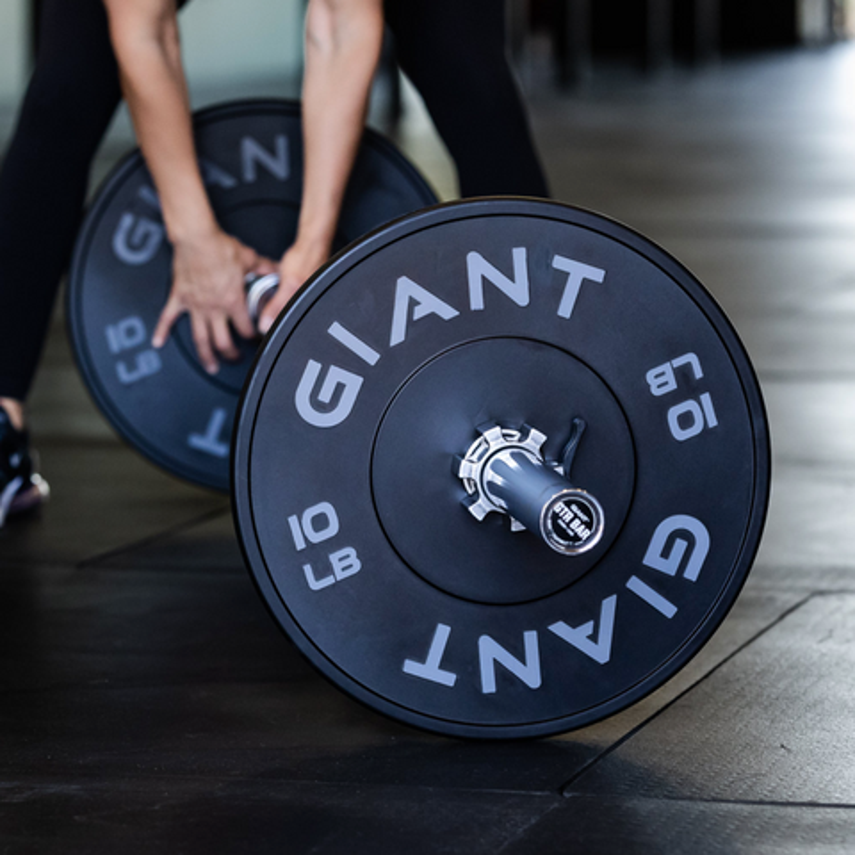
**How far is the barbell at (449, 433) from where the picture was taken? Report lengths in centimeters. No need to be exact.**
211 cm

